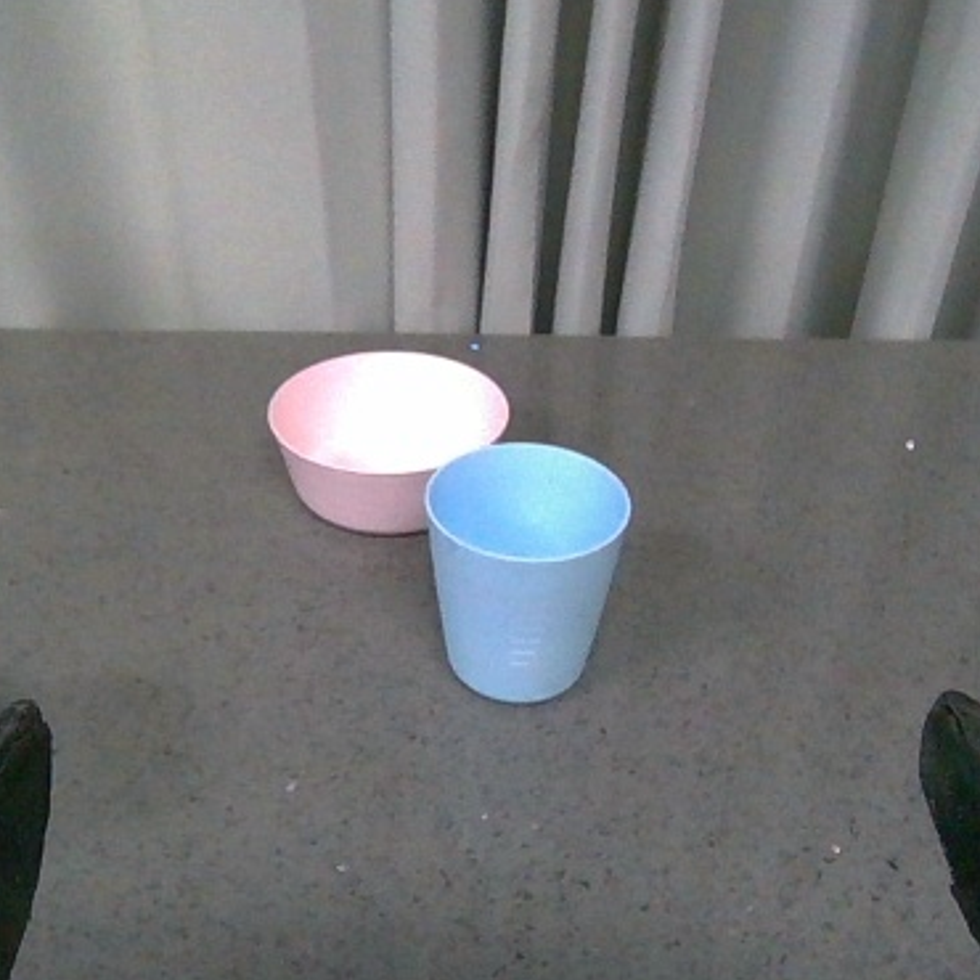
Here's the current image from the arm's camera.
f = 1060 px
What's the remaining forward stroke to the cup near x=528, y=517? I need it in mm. 297
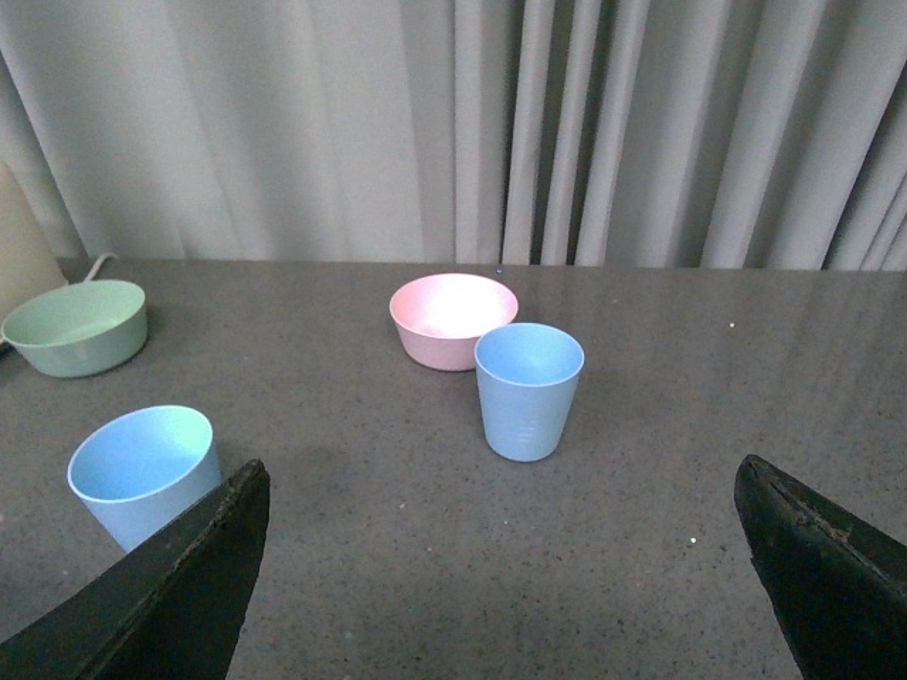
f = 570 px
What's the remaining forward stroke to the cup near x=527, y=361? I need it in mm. 296
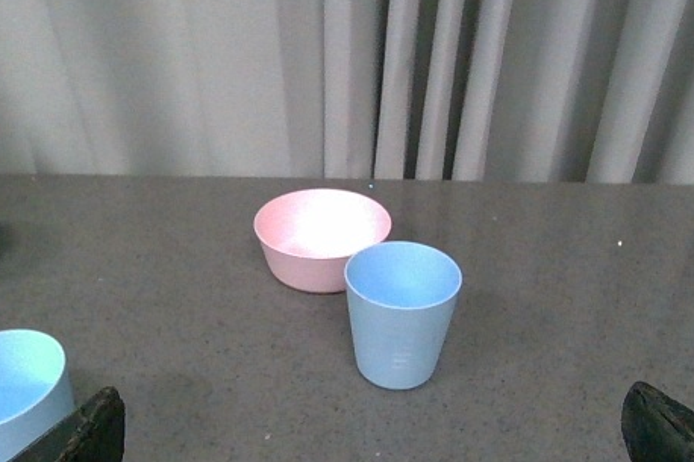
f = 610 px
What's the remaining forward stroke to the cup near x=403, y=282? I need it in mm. 296
